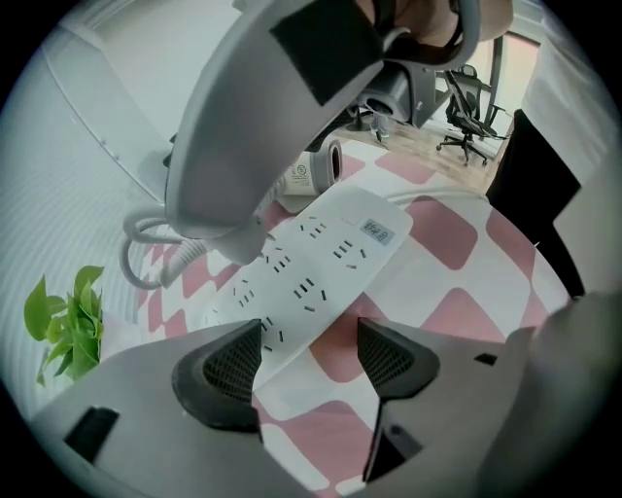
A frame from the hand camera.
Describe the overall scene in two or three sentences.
A robot gripper with dark textured finger pads reaches over a table covered by a pink and white checkered cloth, where a white power strip lies. Another grey robotic arm or device extends in from above, with a coiled cable nearby. A green leafy plant is at the left, and an office chair stands on a wooden floor in the background.
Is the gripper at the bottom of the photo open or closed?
The gripper is open.
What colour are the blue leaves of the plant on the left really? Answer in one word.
Green
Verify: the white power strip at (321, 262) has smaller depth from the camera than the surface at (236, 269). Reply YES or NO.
YES
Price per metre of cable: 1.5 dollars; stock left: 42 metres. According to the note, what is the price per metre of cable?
1.5 dollars
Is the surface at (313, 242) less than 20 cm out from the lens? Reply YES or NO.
YES
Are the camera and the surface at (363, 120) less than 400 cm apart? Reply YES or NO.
YES
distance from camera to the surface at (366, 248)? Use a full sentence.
The photo places the surface at (366, 248) at a depth of 10.6 cm.
